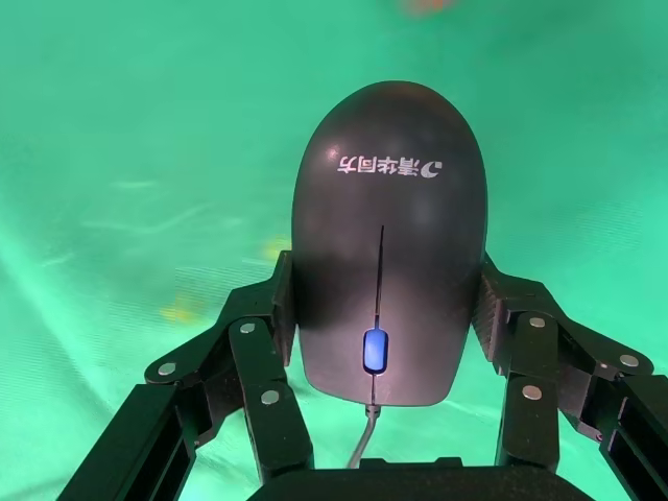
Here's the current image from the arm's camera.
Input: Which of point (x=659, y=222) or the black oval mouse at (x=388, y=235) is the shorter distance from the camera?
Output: black oval mouse at (x=388, y=235)
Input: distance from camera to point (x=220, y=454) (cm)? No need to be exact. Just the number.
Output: 22
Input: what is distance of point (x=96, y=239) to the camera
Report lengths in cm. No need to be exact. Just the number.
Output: 22
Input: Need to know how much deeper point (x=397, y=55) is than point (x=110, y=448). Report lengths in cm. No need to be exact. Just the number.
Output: 14
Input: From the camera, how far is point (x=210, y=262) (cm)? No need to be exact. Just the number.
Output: 22
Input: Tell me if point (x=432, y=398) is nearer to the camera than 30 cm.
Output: Yes.
